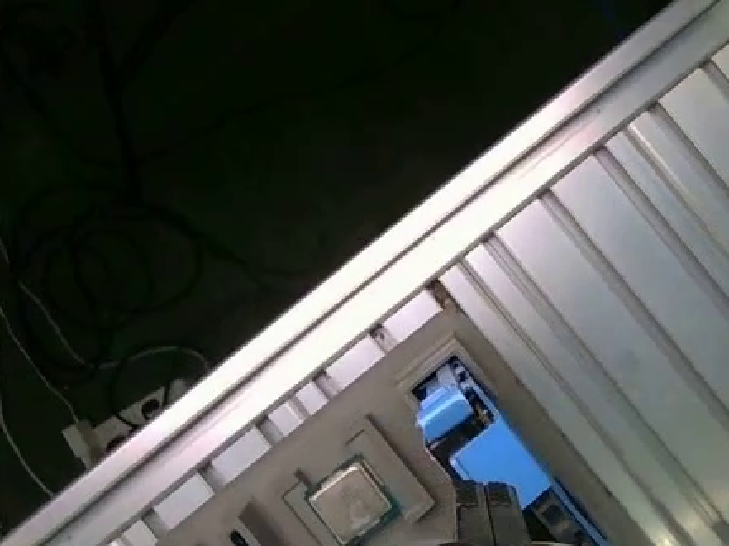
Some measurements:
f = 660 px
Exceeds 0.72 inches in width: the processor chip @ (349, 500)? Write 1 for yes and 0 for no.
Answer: 1
